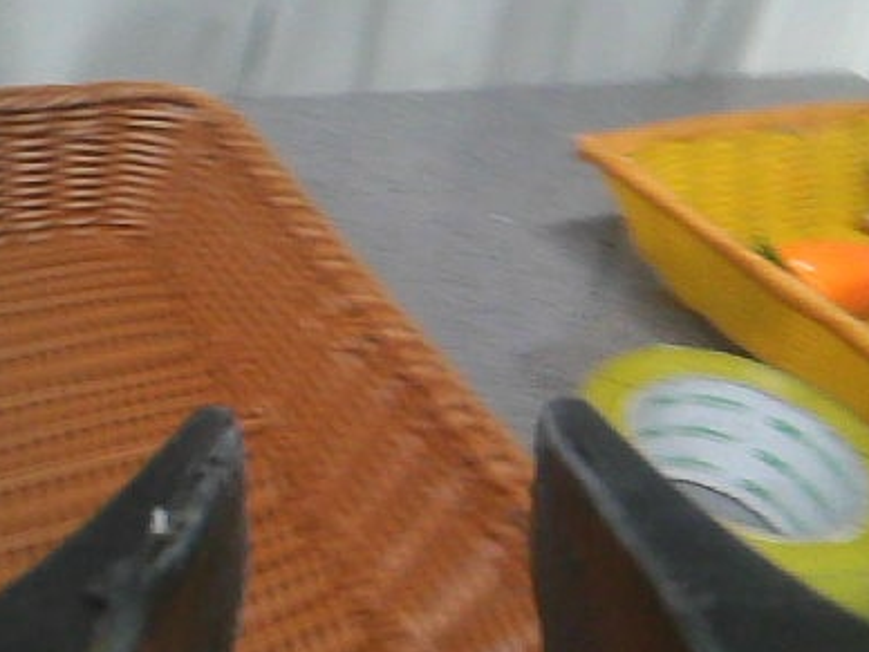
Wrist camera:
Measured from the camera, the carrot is fifty centimetres away.
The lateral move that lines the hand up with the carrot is twenty-two centimetres to the right.
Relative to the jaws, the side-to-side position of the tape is fourteen centimetres to the right.
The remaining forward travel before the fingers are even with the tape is twenty-four centimetres.
